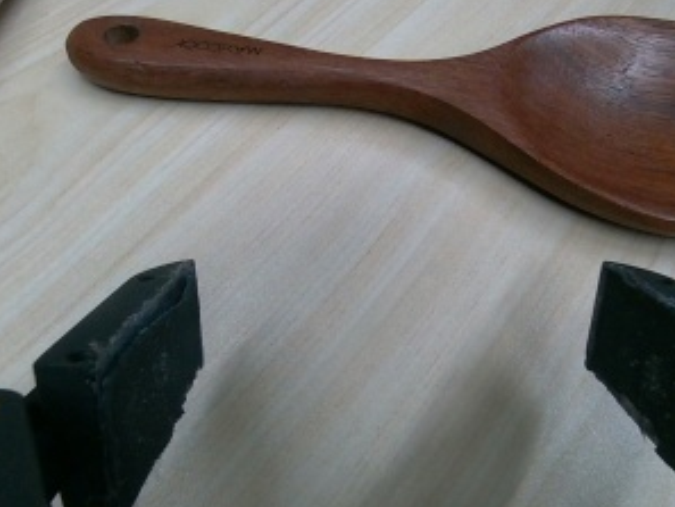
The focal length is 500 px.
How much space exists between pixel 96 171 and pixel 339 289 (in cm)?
7.6

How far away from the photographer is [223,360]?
0.378 ft

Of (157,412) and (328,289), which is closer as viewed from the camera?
(157,412)

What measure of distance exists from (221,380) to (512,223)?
0.280ft

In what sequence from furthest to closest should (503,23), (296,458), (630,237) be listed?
(503,23)
(630,237)
(296,458)

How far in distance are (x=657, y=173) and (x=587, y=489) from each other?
0.084 meters

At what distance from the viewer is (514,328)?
0.120 m

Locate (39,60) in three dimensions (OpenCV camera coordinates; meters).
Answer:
(-0.093, -0.060, 0.156)

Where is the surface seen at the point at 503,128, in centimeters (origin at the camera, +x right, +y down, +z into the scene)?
(4.5, -3.4, 13.1)

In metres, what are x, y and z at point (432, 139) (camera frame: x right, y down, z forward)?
(0.028, -0.034, 0.145)

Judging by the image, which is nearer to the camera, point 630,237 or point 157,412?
point 157,412

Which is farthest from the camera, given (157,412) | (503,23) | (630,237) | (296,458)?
(503,23)

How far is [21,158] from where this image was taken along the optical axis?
14.0 centimetres

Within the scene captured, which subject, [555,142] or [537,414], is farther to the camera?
[555,142]

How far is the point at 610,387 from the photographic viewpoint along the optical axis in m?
0.087

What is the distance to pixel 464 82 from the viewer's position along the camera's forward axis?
135 millimetres

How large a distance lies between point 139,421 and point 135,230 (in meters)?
0.070

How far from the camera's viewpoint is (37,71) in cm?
15.4

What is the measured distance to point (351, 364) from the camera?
0.378 feet

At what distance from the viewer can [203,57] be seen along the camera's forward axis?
0.139 metres

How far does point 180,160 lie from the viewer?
14.0 cm

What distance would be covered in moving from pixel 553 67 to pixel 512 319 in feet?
0.251

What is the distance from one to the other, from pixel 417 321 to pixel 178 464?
62mm
